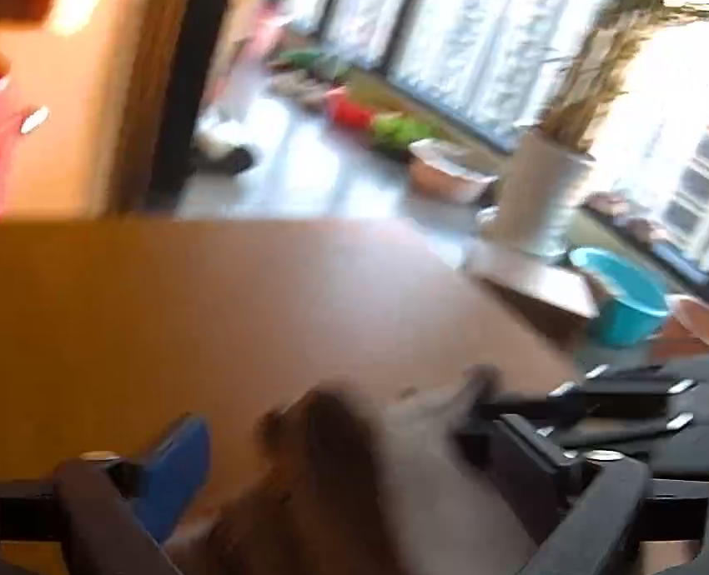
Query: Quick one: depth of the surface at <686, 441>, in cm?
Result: 21.6 cm, roughly.
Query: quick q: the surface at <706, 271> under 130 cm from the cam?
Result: No
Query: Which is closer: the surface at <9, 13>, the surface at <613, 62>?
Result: That would be the surface at <9, 13>.
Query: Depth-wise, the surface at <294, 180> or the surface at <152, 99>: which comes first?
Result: The surface at <152, 99> is closer to the camera.
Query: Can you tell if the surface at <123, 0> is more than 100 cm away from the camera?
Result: No
